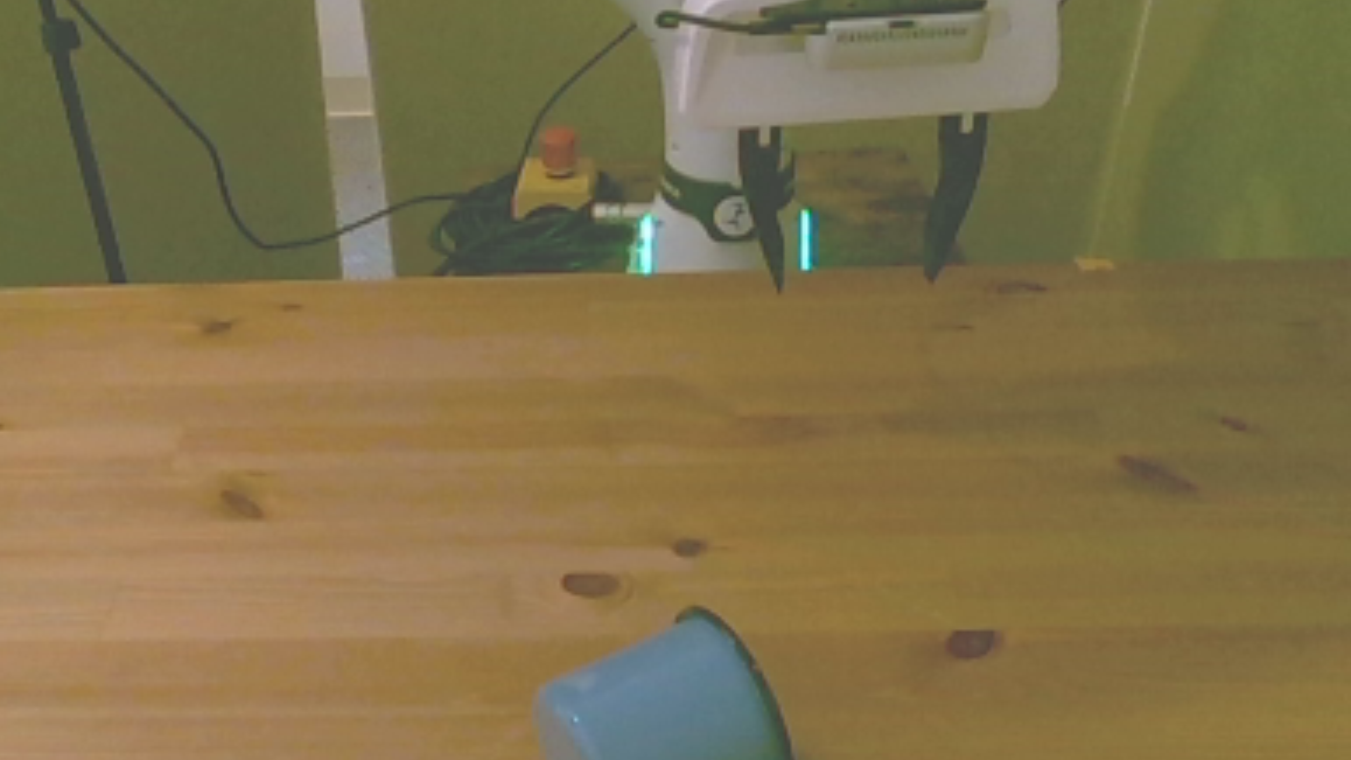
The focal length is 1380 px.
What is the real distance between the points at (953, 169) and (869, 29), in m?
0.094
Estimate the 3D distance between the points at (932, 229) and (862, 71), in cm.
10.3
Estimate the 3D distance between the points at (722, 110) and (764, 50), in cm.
3.6
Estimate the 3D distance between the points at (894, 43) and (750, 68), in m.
0.073
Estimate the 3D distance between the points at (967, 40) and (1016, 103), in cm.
4.5
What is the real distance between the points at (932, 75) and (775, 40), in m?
0.084
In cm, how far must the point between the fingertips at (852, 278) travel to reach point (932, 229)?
5.2
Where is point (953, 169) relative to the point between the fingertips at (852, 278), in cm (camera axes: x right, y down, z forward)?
4.5, -5.5, -4.1
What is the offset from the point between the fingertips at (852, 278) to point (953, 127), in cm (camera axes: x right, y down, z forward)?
4.1, -7.6, -5.1
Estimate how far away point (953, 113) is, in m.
0.728
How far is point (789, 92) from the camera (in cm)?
71.4
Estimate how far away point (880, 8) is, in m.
0.681
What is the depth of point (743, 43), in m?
0.705
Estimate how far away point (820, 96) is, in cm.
71.5
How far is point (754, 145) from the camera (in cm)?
73.4
